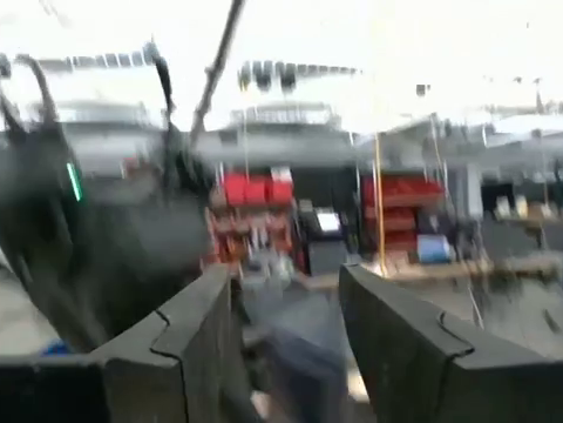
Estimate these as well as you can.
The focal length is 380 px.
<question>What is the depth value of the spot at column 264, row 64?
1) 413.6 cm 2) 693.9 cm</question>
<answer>1</answer>
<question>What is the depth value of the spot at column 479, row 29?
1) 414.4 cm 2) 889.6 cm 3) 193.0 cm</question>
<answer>1</answer>
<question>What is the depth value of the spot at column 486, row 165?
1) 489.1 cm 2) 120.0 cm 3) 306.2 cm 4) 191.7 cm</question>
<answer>1</answer>
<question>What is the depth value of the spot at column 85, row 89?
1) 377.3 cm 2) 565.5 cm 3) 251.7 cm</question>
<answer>1</answer>
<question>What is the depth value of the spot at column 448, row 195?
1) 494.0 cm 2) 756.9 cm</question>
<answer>1</answer>
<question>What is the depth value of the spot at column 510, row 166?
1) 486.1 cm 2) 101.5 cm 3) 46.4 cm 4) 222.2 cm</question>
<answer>1</answer>
